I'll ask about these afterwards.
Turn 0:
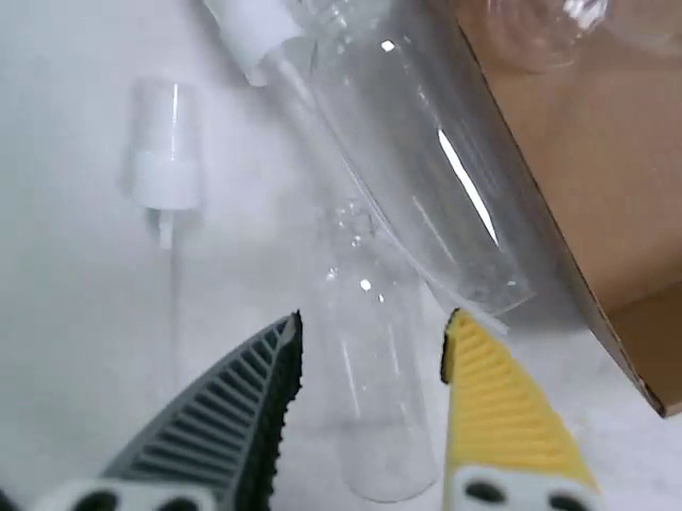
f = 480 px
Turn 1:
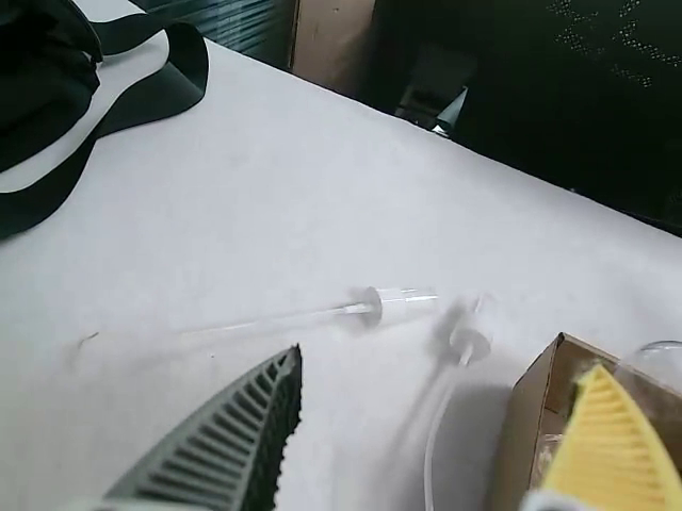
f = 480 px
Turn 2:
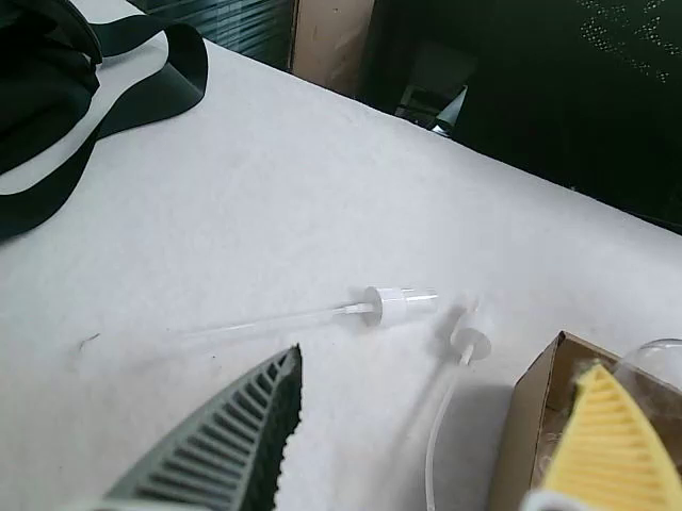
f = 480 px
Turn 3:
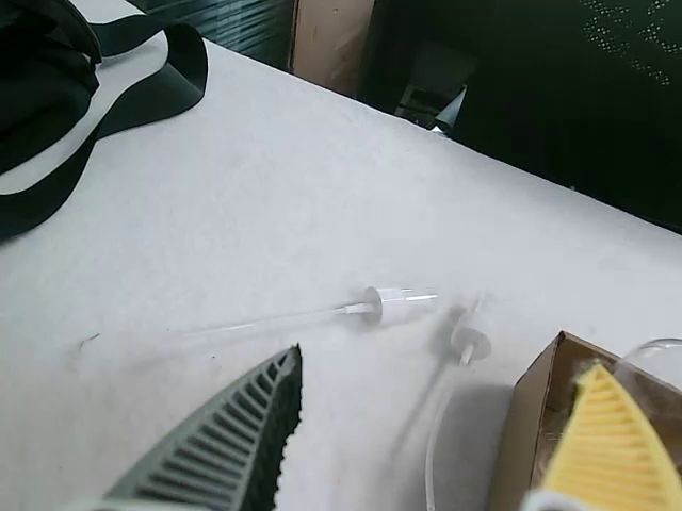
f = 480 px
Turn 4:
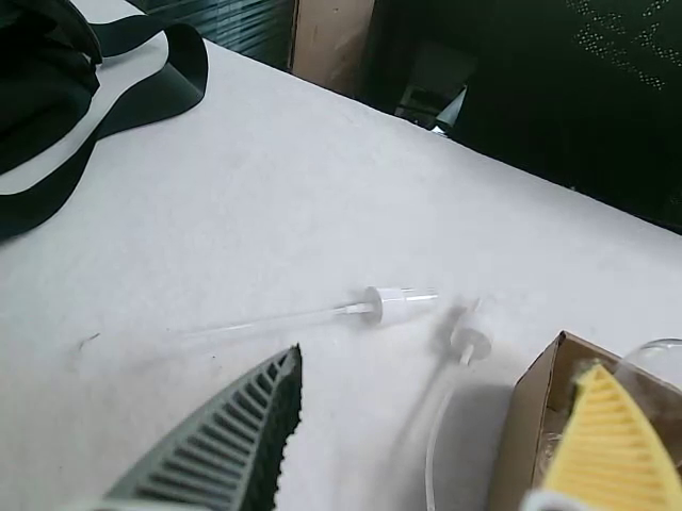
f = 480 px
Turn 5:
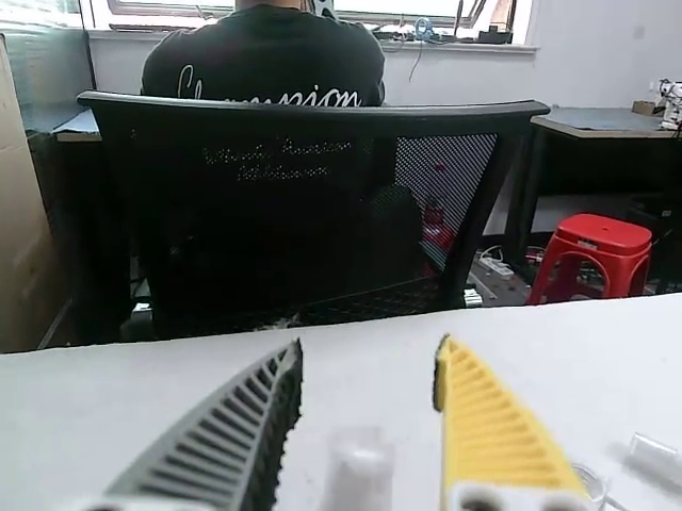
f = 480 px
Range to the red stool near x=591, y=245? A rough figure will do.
roughly 1.44 m
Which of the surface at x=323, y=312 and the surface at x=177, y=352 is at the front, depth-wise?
the surface at x=177, y=352
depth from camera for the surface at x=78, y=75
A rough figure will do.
roughly 1.44 m
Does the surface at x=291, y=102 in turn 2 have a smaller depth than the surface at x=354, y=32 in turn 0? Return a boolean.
false
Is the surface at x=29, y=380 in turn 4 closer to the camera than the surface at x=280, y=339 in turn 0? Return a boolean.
false
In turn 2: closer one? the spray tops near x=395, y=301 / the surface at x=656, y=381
the surface at x=656, y=381
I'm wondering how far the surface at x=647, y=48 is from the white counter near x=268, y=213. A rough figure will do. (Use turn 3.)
roughly 0.38 m
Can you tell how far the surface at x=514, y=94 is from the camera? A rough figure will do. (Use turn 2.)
roughly 0.55 m
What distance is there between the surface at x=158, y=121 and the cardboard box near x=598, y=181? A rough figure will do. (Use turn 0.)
roughly 0.16 m
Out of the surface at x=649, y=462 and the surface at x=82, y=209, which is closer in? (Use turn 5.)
the surface at x=649, y=462
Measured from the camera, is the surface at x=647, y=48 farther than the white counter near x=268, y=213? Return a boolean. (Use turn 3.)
true
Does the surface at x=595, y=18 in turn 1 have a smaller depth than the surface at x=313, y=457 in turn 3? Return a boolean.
false
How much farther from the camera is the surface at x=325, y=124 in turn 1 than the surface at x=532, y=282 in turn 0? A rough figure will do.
0.23 m
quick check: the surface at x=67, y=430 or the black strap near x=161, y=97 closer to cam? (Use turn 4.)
the surface at x=67, y=430
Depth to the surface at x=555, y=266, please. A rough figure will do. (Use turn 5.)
roughly 1.57 m
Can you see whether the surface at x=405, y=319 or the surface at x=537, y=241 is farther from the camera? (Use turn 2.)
the surface at x=537, y=241
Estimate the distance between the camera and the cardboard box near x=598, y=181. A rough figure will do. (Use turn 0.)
roughly 0.18 m
